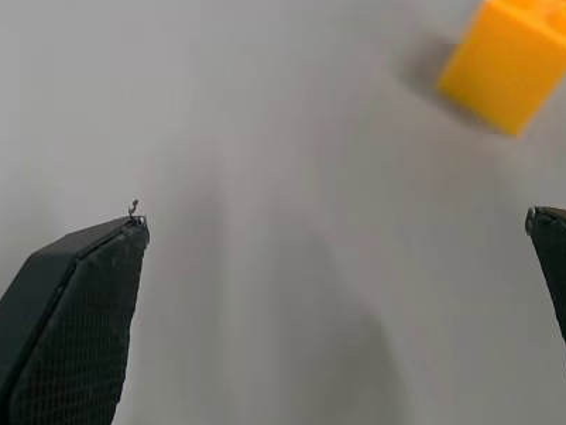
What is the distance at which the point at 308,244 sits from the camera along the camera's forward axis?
0.147 m

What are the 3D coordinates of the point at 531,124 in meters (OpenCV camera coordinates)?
(0.084, -0.030, 0.185)

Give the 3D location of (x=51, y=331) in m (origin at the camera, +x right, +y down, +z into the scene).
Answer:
(-0.027, 0.014, 0.064)

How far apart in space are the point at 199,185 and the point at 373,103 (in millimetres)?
65

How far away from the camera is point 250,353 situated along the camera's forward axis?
0.420 ft

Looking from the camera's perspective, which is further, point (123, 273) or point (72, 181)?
point (72, 181)

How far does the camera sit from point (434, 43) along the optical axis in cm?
20.1

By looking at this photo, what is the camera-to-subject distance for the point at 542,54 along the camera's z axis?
15.7cm

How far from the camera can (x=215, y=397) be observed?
12.1cm

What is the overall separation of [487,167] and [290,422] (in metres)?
0.099

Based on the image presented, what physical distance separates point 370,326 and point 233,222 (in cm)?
4.4

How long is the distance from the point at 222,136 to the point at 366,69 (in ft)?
0.191

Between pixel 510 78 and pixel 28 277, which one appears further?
pixel 510 78

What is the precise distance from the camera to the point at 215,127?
16.4 cm

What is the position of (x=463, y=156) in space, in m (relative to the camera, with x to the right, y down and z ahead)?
(0.056, -0.018, 0.172)

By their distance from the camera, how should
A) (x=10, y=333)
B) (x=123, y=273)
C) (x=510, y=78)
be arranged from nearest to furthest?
1. (x=10, y=333)
2. (x=123, y=273)
3. (x=510, y=78)

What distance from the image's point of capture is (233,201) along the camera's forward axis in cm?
15.1

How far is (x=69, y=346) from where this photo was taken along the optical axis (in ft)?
0.222

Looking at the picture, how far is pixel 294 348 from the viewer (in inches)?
5.15

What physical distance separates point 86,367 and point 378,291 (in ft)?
0.280

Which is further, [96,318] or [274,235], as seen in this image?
[274,235]

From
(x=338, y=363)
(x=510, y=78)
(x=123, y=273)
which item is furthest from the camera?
(x=510, y=78)
